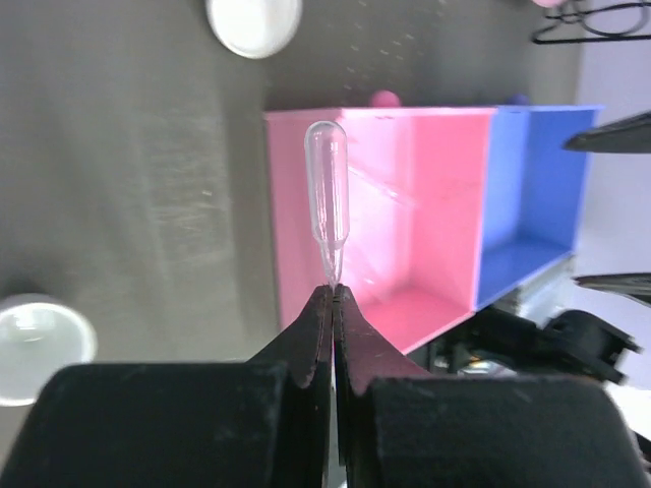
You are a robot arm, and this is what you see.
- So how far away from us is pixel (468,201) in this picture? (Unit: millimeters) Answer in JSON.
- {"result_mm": 316}
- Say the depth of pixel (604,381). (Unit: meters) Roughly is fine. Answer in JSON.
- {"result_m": 0.37}
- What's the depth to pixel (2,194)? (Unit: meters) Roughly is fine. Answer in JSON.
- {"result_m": 0.17}
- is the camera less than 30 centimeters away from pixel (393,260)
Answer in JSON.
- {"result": false}
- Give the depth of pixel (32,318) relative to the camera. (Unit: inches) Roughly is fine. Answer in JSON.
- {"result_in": 7}
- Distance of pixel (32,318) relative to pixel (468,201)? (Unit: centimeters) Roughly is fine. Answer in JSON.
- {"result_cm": 29}
